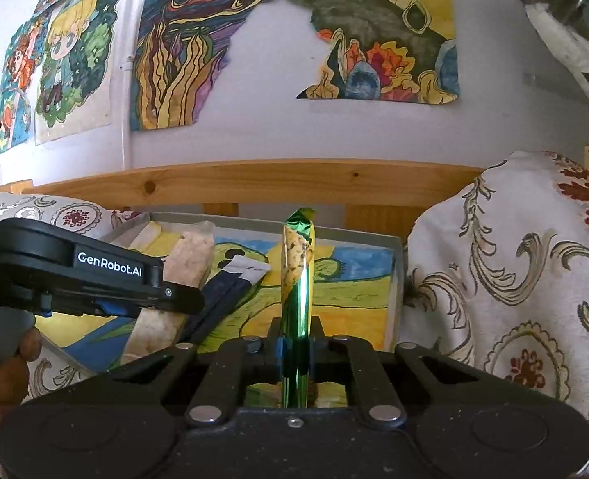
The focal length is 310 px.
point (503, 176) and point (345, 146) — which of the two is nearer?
point (503, 176)

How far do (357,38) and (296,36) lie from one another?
90mm

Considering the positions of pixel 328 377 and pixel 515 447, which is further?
pixel 328 377

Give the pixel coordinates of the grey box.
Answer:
(390, 264)

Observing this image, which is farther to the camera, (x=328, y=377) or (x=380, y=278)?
(x=380, y=278)

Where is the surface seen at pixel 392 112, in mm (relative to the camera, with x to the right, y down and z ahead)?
(139, -182, 394)

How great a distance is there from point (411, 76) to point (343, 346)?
0.421m

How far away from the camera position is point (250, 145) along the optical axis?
43.7cm

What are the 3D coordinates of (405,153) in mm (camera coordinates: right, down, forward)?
(158, -123, 405)

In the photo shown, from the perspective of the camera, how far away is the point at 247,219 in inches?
14.62

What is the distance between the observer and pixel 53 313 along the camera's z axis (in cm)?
24.8

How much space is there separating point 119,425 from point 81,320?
0.277 meters

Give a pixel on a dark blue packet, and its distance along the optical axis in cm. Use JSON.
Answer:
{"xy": [226, 288], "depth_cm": 27.9}

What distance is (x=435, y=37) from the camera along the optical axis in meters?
0.349

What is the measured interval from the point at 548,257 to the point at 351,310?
0.170 meters

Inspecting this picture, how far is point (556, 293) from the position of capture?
0.132 metres

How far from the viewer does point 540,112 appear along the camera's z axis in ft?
1.125

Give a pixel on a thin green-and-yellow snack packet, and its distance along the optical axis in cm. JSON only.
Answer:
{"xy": [298, 271], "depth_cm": 11.8}

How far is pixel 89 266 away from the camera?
99 mm

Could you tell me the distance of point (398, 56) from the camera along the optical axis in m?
0.370
